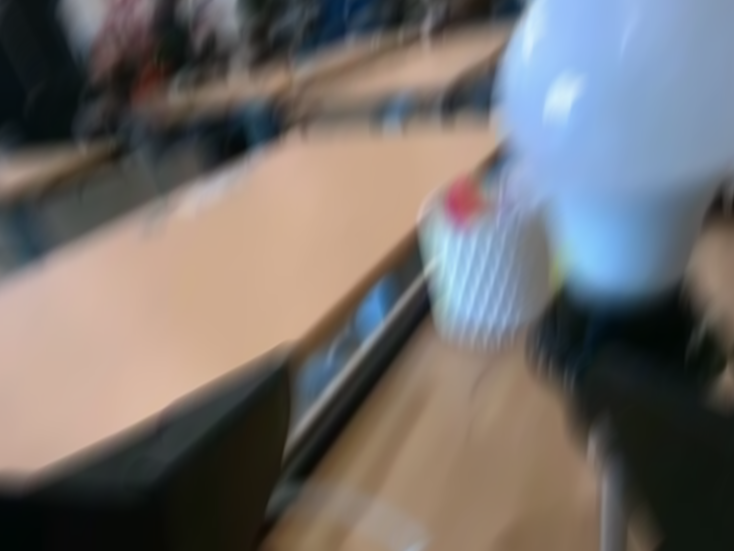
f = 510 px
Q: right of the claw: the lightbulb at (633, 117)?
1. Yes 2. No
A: 1.
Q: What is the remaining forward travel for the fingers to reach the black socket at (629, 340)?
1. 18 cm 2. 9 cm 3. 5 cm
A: 3.
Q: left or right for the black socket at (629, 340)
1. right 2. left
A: 1.
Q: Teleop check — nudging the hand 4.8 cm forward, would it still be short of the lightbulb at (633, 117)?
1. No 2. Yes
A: 1.
